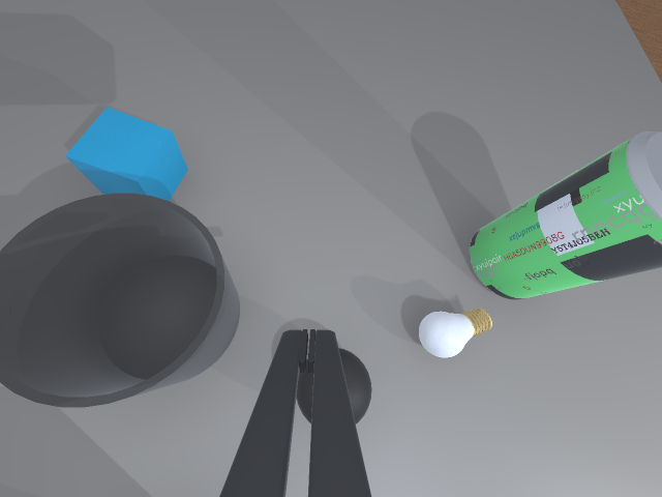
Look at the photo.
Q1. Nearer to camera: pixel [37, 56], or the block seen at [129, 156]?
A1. block seen at [129, 156]

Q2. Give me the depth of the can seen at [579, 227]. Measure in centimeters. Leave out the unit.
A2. 15.3

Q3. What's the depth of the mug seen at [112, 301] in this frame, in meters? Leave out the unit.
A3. 0.169

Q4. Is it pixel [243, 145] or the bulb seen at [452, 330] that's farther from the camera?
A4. pixel [243, 145]

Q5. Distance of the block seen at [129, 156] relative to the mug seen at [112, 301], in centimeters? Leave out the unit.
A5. 8.6

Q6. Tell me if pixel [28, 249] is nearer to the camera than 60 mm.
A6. nope

